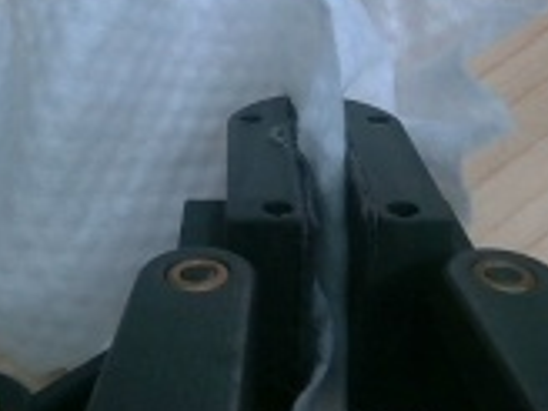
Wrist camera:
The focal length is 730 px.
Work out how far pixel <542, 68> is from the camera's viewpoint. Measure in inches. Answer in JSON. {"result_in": 5.8}
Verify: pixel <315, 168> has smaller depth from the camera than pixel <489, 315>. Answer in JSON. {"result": false}
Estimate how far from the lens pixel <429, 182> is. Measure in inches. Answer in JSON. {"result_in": 3.3}
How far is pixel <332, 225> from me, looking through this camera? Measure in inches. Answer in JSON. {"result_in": 3.6}
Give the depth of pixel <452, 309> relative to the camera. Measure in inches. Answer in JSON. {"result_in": 2.8}
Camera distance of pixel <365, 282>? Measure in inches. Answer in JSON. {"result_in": 3.1}
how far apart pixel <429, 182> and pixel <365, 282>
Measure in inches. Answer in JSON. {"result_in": 0.6}
